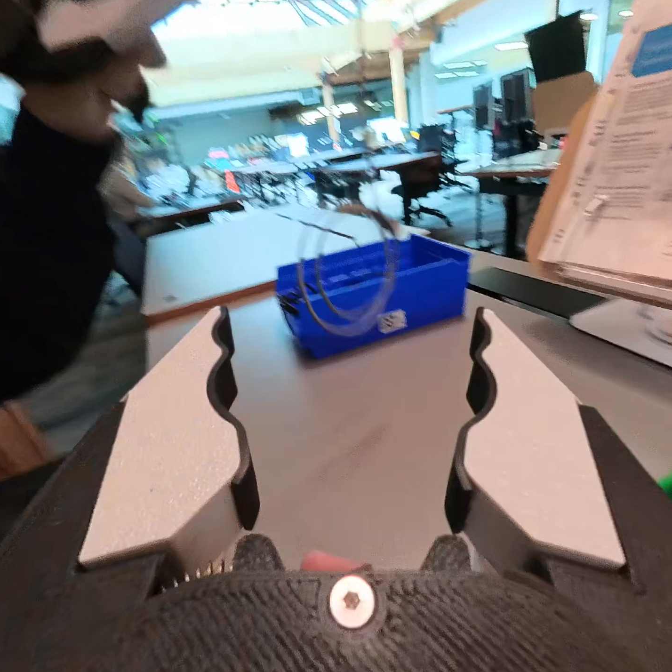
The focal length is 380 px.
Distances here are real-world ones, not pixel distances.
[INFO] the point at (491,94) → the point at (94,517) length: 3.41 meters.
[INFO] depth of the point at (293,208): 1.96 meters.
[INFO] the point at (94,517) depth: 0.06 meters.
